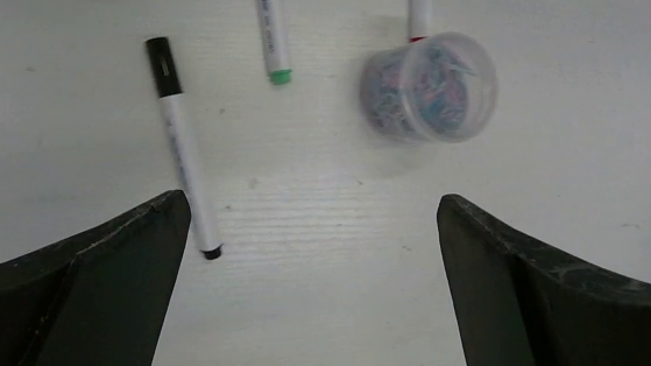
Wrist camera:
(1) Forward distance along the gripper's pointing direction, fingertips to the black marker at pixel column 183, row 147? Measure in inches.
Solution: It's 3.0 in.
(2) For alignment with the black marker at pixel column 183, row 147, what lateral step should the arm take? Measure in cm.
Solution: Around 7.3 cm to the left.
